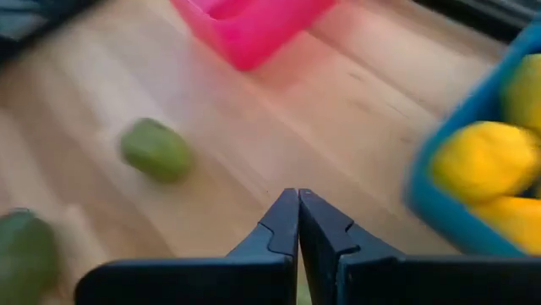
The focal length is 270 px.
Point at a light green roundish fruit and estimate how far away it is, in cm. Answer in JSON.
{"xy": [155, 149], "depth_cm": 20.2}
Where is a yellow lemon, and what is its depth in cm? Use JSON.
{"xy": [485, 161], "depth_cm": 15.6}
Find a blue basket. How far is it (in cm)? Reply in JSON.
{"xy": [444, 213], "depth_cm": 15.0}
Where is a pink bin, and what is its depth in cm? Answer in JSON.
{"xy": [245, 26], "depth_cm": 21.6}
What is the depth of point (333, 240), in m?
0.07
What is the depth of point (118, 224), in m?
0.22
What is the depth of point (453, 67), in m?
0.23
